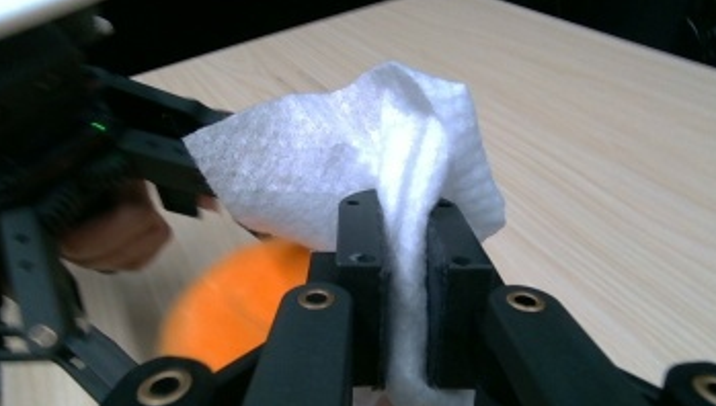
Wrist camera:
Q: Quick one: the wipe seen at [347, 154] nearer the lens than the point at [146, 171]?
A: Yes
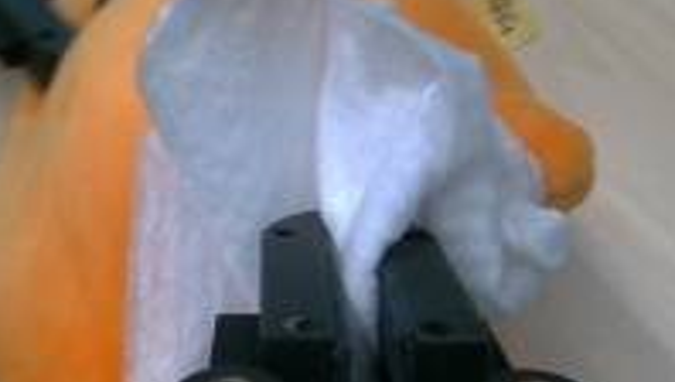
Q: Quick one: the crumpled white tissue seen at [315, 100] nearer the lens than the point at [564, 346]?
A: Yes
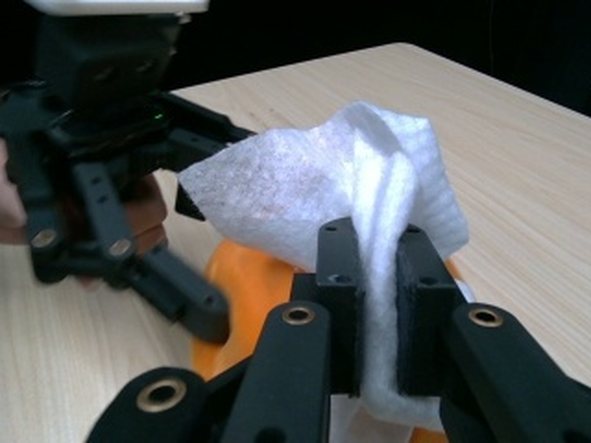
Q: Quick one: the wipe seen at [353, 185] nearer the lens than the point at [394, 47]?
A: Yes
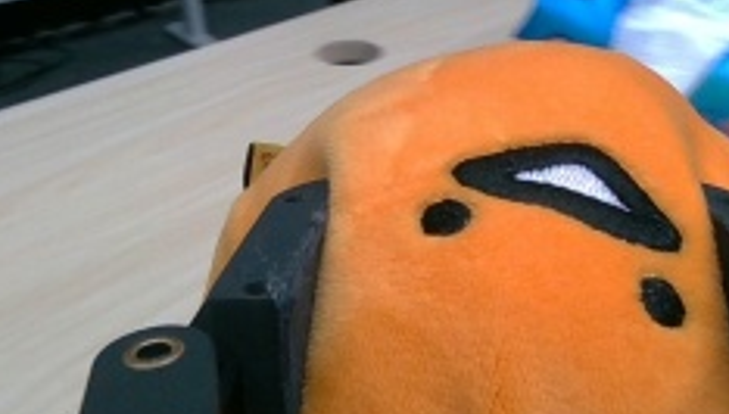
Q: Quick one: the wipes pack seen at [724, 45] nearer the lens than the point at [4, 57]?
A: Yes
